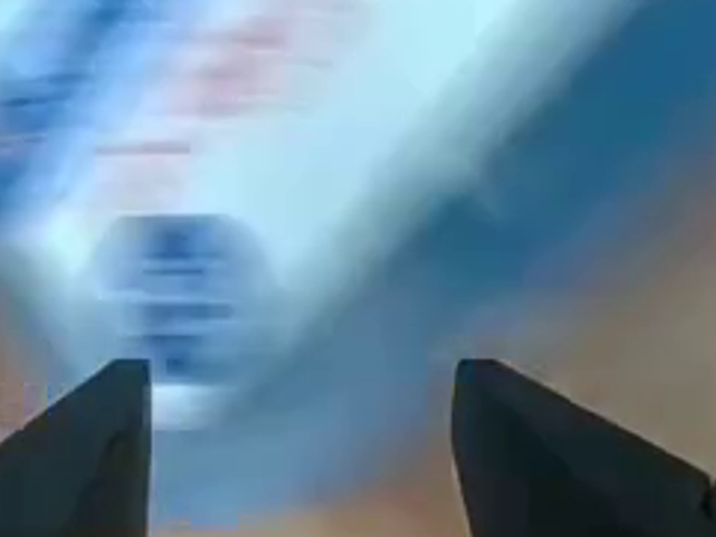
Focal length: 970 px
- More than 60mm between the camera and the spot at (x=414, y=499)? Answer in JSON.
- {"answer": true}
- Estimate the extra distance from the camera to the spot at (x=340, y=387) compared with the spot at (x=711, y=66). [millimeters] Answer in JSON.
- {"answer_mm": 24}
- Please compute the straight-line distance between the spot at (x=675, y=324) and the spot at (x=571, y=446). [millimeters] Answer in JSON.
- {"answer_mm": 51}
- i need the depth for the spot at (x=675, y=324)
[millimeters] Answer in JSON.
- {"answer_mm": 130}
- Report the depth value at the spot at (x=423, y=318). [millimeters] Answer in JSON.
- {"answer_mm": 148}
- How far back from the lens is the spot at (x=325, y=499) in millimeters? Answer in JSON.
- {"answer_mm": 154}
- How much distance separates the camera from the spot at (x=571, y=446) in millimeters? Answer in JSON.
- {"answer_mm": 85}
